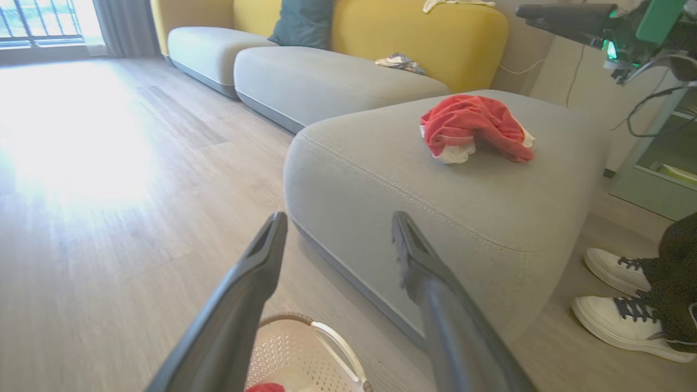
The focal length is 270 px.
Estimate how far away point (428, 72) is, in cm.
128.2
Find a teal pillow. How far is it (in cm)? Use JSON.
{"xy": [303, 25], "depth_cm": 159.5}
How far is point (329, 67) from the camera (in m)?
1.139
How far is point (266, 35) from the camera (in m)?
2.067
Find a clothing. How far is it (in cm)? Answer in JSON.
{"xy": [398, 61], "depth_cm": 123.0}
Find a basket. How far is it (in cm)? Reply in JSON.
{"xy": [303, 357], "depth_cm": 47.1}
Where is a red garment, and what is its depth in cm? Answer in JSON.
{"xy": [470, 116], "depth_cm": 41.1}
